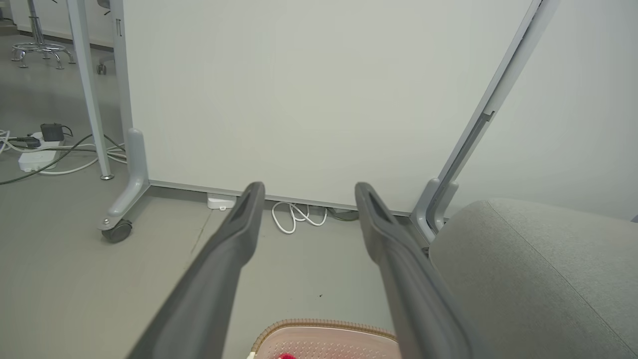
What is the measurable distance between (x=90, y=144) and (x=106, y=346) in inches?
32.36

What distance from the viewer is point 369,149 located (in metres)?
0.764

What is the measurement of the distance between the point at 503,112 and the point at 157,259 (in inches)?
42.09

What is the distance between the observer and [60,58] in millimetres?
1761

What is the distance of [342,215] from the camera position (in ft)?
3.054

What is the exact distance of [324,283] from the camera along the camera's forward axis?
665mm

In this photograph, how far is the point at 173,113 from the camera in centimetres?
64.8

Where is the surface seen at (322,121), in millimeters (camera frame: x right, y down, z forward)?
(10, -142, 702)

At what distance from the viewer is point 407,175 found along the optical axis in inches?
32.76

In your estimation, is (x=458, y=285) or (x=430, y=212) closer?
(x=458, y=285)

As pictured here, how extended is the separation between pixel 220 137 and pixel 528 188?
1116mm

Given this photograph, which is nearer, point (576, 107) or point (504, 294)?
point (504, 294)

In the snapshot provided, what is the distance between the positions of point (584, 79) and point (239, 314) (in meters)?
1.158

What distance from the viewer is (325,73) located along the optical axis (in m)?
0.634

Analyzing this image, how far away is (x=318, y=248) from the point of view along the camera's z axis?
0.769 meters

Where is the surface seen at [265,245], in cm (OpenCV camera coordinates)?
(-15.9, 22.4, 73.3)

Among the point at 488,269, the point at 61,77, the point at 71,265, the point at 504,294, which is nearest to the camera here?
the point at 504,294

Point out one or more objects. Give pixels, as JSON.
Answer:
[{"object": "power strip", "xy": [37, 157]}]
